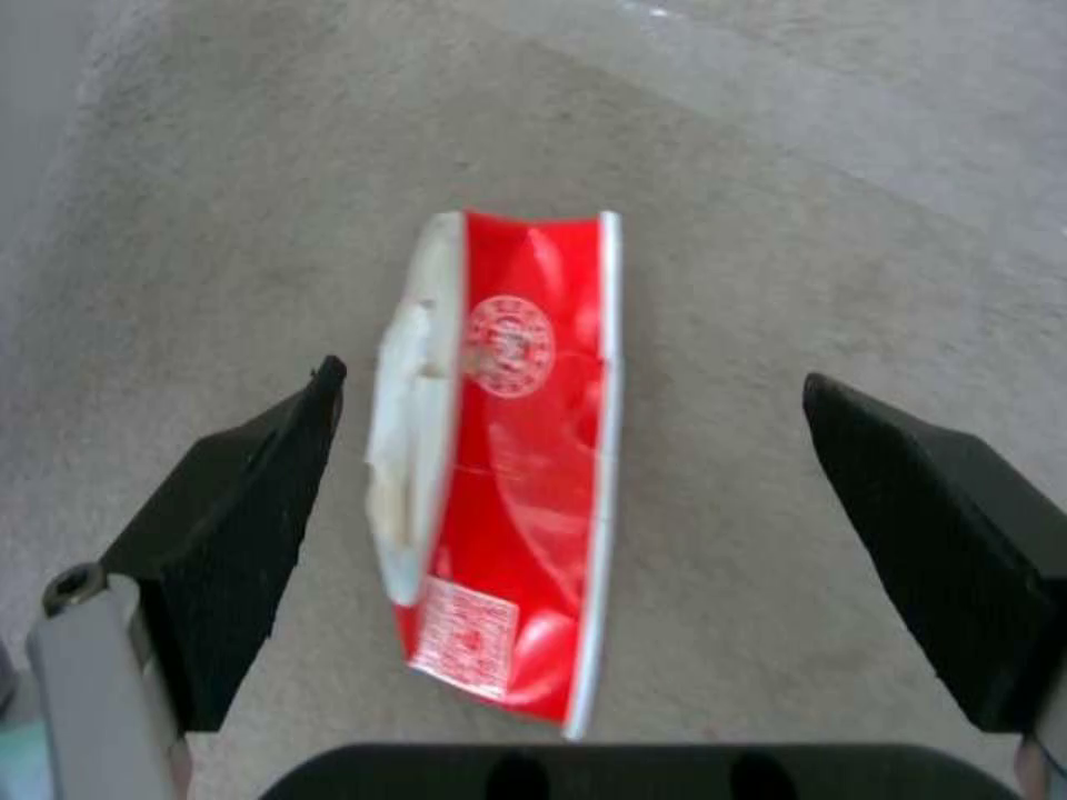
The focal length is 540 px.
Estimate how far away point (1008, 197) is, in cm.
25.8
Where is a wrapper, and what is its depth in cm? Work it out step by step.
Pixel: (512, 467)
Edge pixels: (367, 461), (616, 477)
Span in the image = √((616 - 367)² + (477 - 461)²) = 250 px
True span ≈ 9.8 cm
Depth = focal length × true span / span in the image = 540 × 9.8 / 250 = 21.2 cm
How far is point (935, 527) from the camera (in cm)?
8.6
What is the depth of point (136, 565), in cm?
7.2
